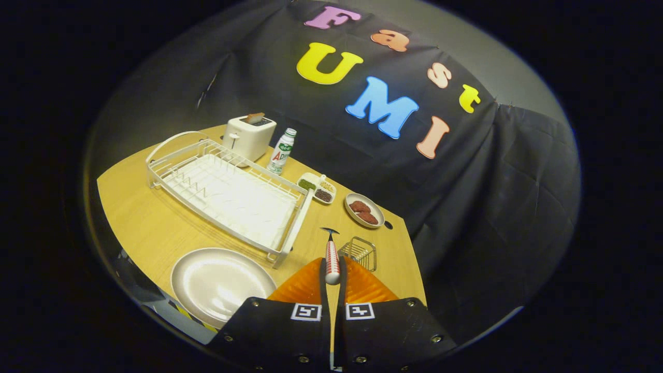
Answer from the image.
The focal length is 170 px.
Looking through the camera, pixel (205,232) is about 0.254m away.
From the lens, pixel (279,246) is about 0.316m away.
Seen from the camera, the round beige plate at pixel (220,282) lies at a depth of 0.194m.
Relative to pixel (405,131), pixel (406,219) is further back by 0.277m.
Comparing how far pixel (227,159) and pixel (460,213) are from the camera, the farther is pixel (460,213).
